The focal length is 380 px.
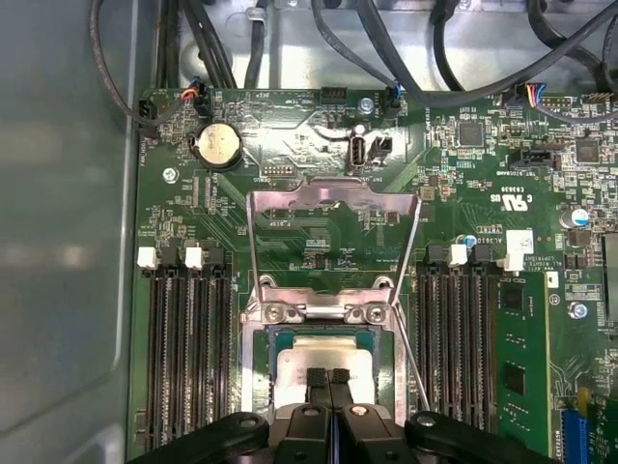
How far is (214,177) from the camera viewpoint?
0.184 meters

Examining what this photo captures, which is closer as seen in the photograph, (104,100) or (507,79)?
(104,100)

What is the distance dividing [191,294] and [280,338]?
0.150 ft

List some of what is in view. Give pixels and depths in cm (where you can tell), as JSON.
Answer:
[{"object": "cover", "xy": [333, 196]}, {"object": "coin battery", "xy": [217, 145], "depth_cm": 17.9}, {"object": "thin wire lever", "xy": [418, 378]}, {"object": "socket", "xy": [323, 311], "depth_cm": 17.4}, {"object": "chip", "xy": [323, 351], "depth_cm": 17.0}]

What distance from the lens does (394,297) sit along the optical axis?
0.574ft

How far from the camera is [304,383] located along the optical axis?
0.538 ft

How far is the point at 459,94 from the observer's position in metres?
0.180

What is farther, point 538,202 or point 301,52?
point 301,52

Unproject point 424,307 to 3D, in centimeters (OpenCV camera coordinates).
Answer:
(5.5, 3.3, 17.8)

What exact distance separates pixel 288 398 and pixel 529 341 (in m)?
0.103

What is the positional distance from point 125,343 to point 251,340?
0.190 ft

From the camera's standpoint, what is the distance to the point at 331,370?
0.162 meters

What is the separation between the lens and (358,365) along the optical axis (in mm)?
168

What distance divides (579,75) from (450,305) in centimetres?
14.4

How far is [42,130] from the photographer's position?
0.120 m

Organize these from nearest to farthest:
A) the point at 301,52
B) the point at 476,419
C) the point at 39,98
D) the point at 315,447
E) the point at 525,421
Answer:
the point at 315,447 → the point at 39,98 → the point at 525,421 → the point at 476,419 → the point at 301,52

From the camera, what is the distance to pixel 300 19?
8.10 inches

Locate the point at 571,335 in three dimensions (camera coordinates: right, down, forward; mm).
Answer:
(125, 47, 179)
